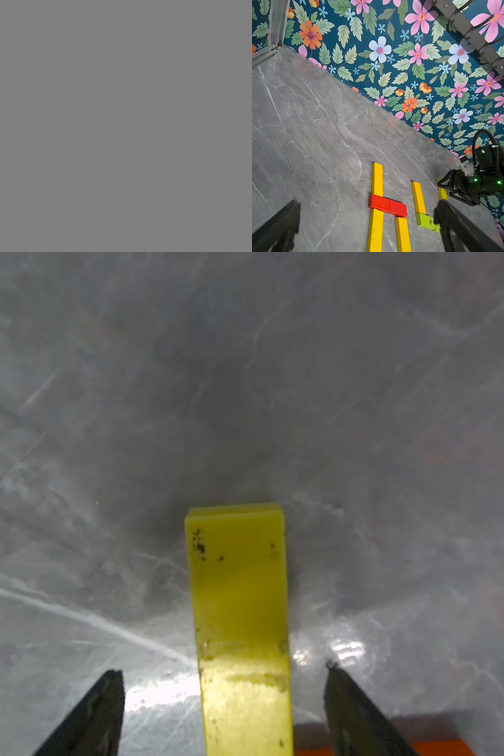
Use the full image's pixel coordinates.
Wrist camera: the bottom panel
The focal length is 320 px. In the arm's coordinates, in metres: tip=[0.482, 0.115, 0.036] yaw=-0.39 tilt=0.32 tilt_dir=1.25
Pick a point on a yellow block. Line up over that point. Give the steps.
Yellow block: pixel (240, 623)
Where the gripper would land: (212, 679)
Gap right in the picture ~ 0.009 m
Gap up in the picture ~ 0.018 m
Picture right, in the arm's axes = (cos(yaw), sin(yaw)) = (cos(-0.39), sin(-0.39)) = (0.925, -0.380)
Picture up, in the arm's axes = (-sin(yaw), cos(yaw)) = (0.380, 0.925)
Move = gap right * picture right + gap up * picture up = 0.009 * (0.925, -0.380) + 0.018 * (0.380, 0.925) = (0.015, 0.013) m
Target = tip + move = (0.482, 0.115) + (0.015, 0.013) = (0.497, 0.128) m
Distance to move = sqrt(0.015**2 + 0.013**2) = 0.01985 m
Lined up before the move (within 0.02 m)? 0.01985 < 0.02, so yes
